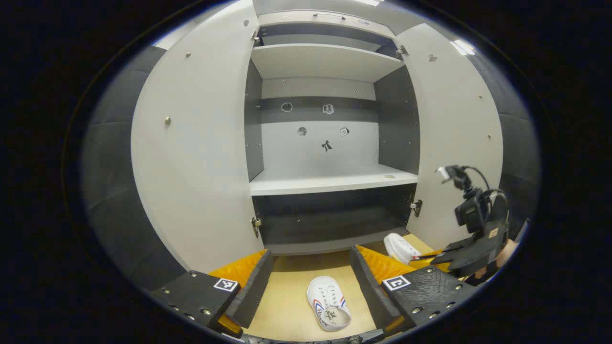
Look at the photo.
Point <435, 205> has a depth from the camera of 28.1 cm.
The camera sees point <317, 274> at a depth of 37.4 cm.
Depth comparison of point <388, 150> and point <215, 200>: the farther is point <388, 150>.
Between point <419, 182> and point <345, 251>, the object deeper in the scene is point <345, 251>.
